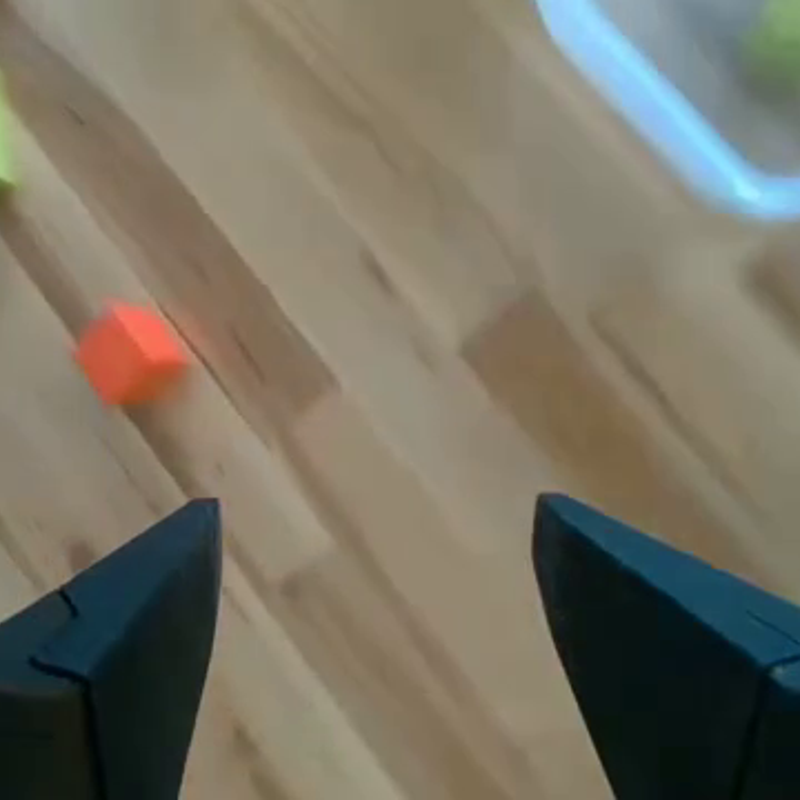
Which sideways direction, as seen in the image, moves the gripper toward the red cube seen at (x=132, y=352)?
1: right
2: left
2
Is the gripper's fingertip position past the red cube seen at (x=132, y=352) after moving 300 millimeters forward?
1: No
2: Yes
2
